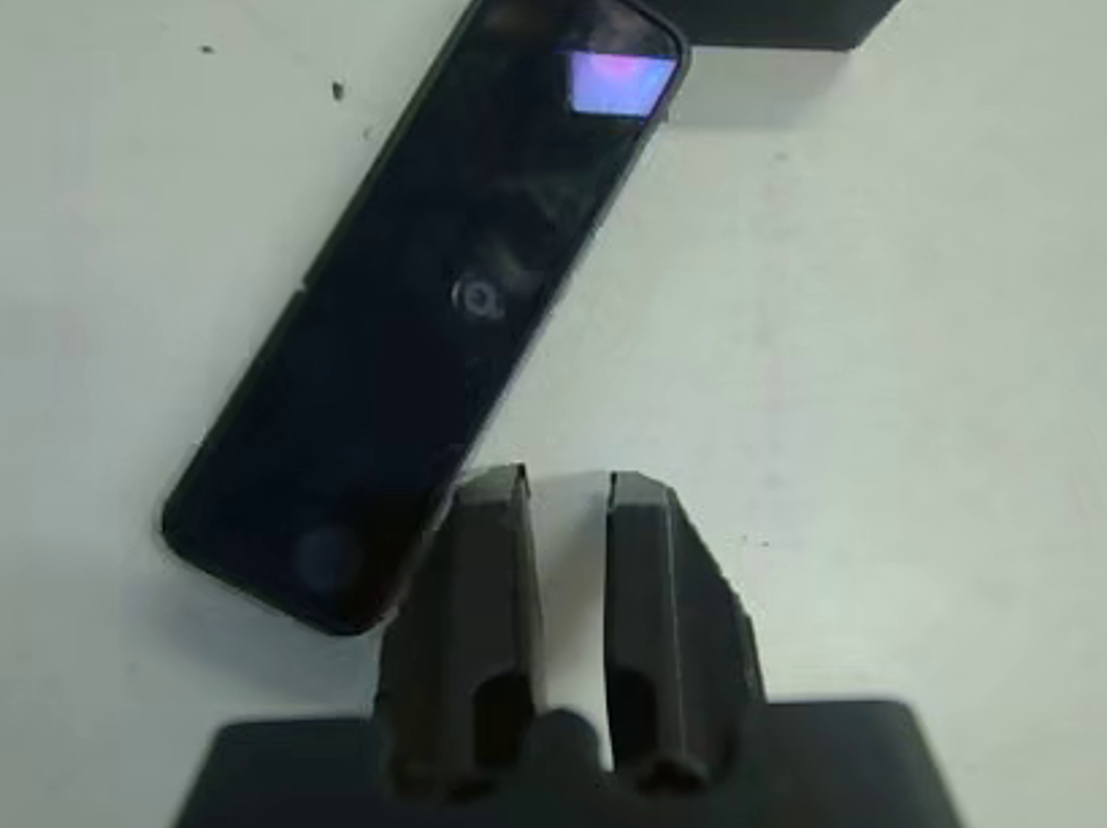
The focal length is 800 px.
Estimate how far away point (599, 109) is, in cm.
10.8
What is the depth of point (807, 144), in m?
0.12
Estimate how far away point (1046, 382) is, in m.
0.13
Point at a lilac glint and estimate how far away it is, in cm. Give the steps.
Pixel: (621, 82)
Opposite edges: (566, 82), (663, 87)
Size in pixels = sqrt((663 - 566)**2 + (87 - 82)**2) = 97 px
Real size ~ 1.3 cm
Depth = focal length * real size / size in pixels = 800 * 1.3 / 97 = 10.7 cm
